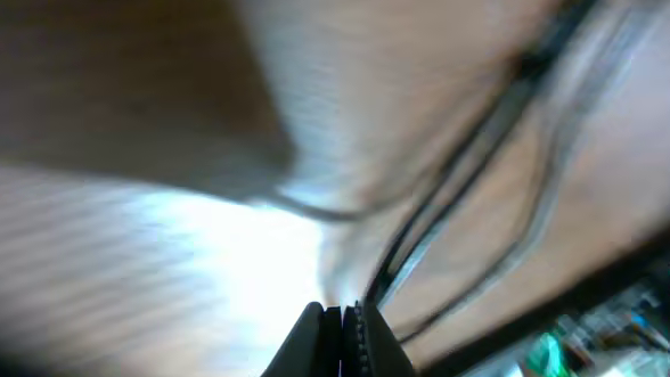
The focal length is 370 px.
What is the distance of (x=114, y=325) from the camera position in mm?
107

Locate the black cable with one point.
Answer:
[465,157]

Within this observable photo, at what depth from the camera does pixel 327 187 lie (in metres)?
0.104

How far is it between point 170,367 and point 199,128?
9.8 centimetres

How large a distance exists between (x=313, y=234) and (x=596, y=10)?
0.333 ft

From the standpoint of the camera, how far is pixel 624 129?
0.489 feet

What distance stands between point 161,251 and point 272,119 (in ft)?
0.152

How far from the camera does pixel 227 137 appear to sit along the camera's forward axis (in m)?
0.082

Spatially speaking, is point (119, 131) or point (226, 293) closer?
point (119, 131)

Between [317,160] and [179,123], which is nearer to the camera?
[179,123]

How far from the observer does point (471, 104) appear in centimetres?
10.5

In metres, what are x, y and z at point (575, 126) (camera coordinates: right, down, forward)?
(0.089, -0.023, 0.134)

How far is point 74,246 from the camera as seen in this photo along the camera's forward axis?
0.280 feet

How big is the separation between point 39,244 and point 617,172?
0.219 metres

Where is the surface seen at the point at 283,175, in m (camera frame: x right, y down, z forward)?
(-0.013, -0.003, 0.095)

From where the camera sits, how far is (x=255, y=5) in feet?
0.219

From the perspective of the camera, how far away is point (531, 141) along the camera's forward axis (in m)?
0.129

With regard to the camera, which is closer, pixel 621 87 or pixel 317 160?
pixel 317 160
